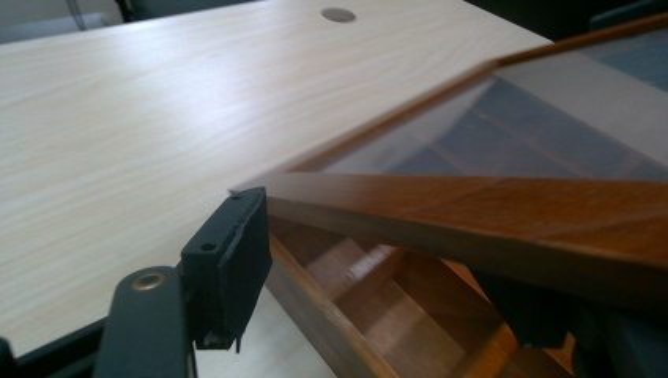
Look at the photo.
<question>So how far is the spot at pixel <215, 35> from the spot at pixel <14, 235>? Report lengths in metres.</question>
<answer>0.293 metres</answer>
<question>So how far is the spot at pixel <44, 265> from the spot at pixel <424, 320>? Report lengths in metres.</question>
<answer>0.223 metres</answer>
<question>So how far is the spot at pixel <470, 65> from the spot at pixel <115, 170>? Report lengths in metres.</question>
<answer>0.401 metres</answer>
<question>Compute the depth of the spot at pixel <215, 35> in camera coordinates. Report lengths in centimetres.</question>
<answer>40.3 centimetres</answer>
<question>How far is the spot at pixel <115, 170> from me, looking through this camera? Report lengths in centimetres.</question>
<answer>25.0 centimetres</answer>
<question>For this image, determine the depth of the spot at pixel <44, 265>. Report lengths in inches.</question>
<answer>7.8 inches</answer>
